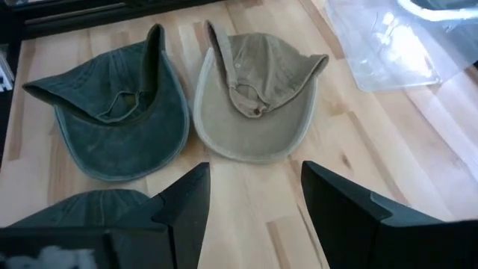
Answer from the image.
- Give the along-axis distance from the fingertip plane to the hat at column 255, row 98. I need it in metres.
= 0.270
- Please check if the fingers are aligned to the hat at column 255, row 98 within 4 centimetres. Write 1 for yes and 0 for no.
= 1
